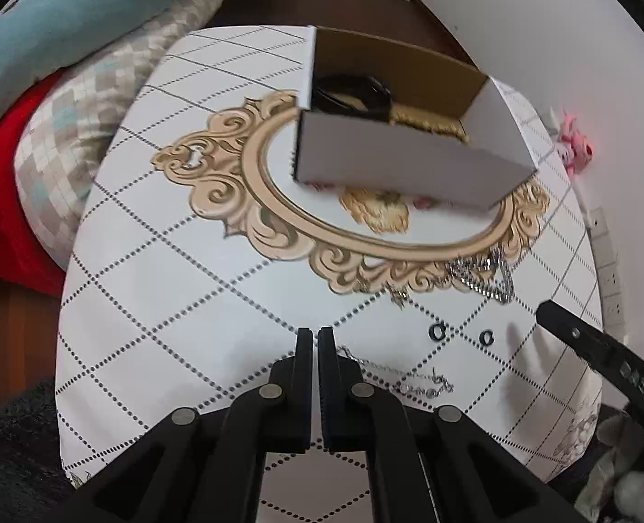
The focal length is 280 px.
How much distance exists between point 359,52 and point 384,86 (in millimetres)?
38

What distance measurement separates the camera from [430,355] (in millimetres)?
176

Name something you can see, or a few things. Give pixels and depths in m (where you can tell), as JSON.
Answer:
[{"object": "thin chain", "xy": [405, 378]}, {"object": "bench", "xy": [136, 326], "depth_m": 0.152}]

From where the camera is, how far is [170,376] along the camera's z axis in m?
0.147

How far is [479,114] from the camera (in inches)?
8.61

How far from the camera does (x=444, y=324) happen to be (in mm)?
184

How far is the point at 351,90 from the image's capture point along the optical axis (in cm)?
23.0

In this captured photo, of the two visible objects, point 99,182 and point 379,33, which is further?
point 379,33

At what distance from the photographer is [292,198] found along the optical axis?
0.195 meters

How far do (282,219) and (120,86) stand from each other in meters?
0.280

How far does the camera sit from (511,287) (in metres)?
0.203

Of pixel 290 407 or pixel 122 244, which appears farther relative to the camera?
pixel 122 244

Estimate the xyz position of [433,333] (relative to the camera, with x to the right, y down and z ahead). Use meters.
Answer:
(0.078, 0.050, 0.180)

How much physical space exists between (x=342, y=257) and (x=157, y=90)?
0.831 ft

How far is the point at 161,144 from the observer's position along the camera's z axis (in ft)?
0.639

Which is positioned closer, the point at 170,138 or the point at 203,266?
the point at 203,266

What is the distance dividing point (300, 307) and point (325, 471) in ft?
0.367

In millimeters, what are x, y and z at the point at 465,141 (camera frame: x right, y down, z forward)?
(147, -121, 239)
